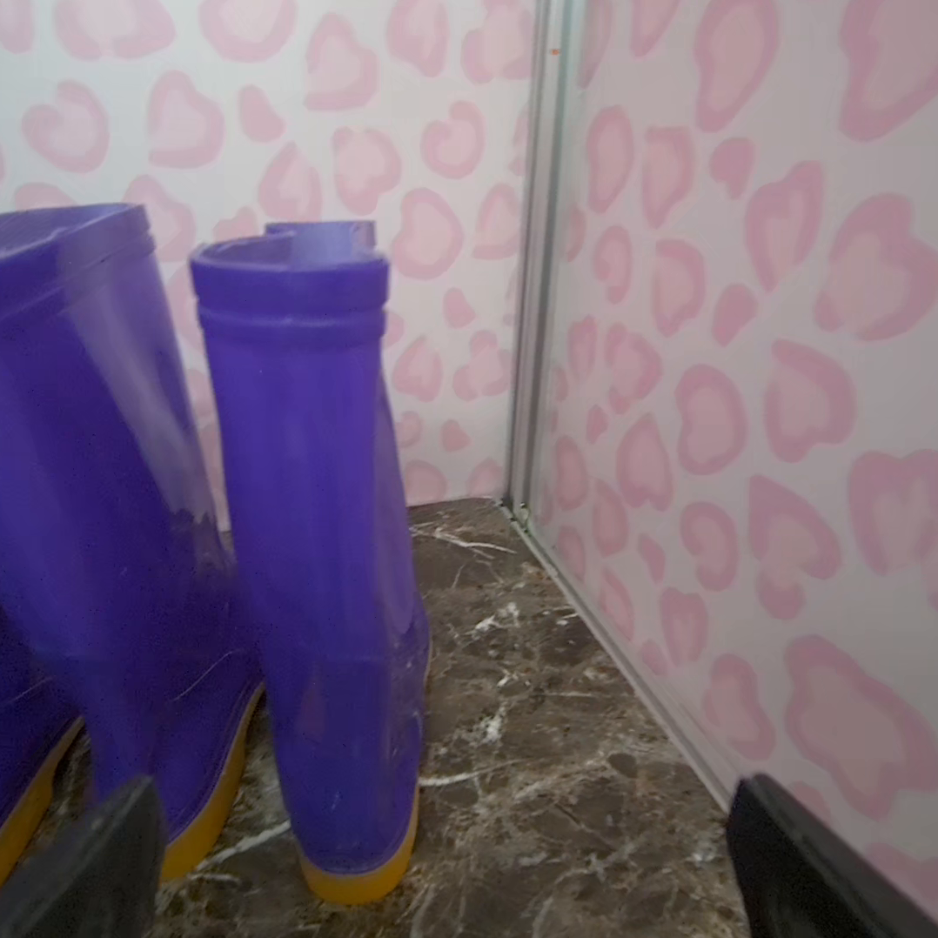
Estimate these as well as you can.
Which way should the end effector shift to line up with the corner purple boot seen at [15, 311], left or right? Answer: left
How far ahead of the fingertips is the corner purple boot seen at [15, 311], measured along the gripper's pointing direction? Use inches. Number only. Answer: 3.7
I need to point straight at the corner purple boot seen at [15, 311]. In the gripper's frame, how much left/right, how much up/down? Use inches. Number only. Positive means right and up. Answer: (-4.5, 2.2)
